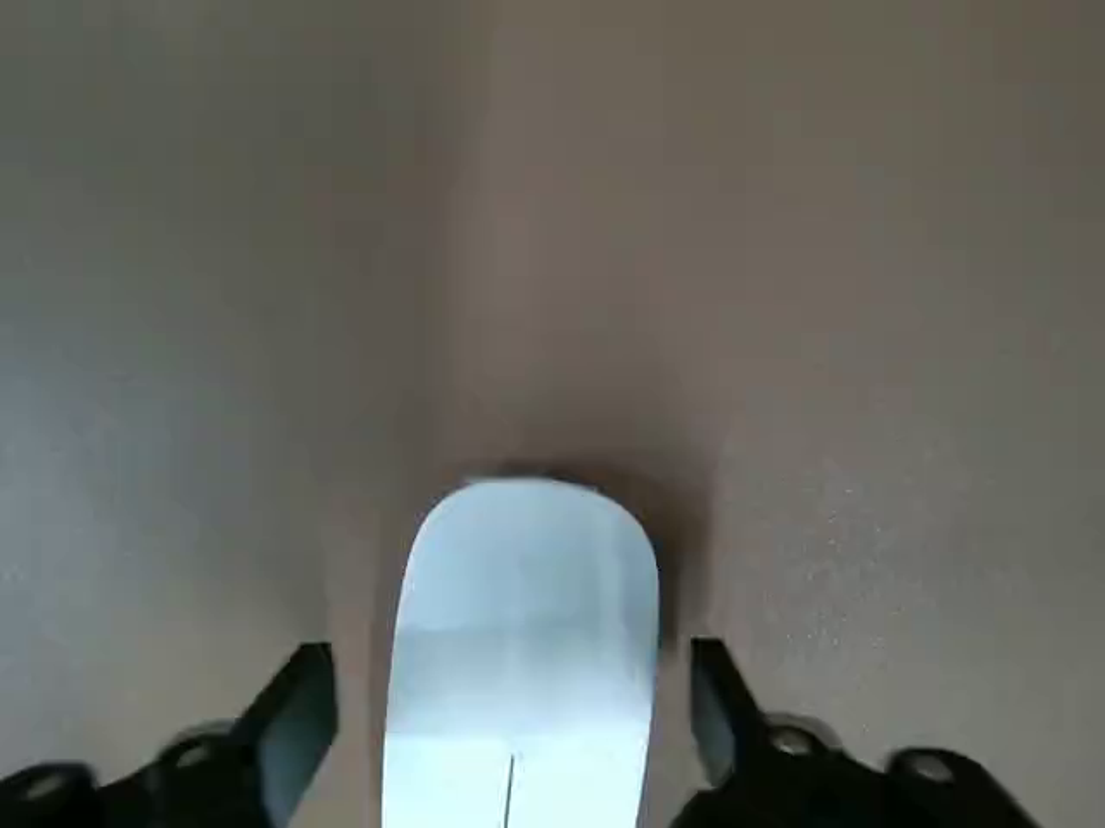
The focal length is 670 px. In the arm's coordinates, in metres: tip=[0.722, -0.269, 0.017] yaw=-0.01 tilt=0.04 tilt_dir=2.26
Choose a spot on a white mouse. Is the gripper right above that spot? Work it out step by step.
White mouse: at (524, 685)
Spot straight below the gripper: (518, 650)
Offset right in the image ≈ 0.002 m
Offset up in the image ≈ -0.003 m
Image right, in the arm's axes = (cos(yaw), sin(yaw)) = (cos(-0.01), sin(-0.01)) = (1.000, -0.010)
Image up, in the arm's axes = (-sin(yaw), cos(yaw)) = (0.010, 1.000)
Move = offset right × image right + offset up × image up = 0.002 × (1.000, -0.010) + (-0.003) × (0.010, 1.000) = (0.002, -0.003) m
Target = tip + move = (0.722, -0.269) + (0.002, -0.003) = (0.724, -0.272) m
Distance to move = √(0.002² + (-0.003)²) = 0.004 m
Lined up (within 0.02 m)? 0.004 < 0.02, so yes
